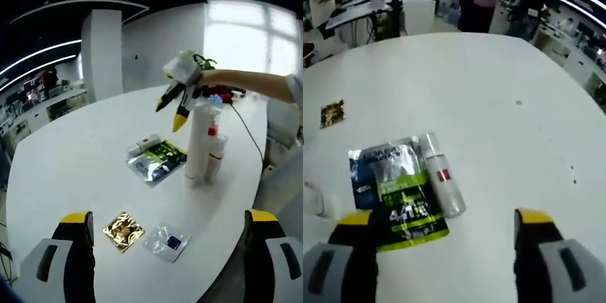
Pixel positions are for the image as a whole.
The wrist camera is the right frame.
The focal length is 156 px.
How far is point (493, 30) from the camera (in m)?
2.064
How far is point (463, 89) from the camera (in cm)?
33.7
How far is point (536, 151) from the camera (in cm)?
26.7
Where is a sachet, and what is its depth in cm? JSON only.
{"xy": [395, 194], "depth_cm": 19.8}
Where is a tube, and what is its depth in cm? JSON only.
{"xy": [444, 184], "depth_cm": 18.9}
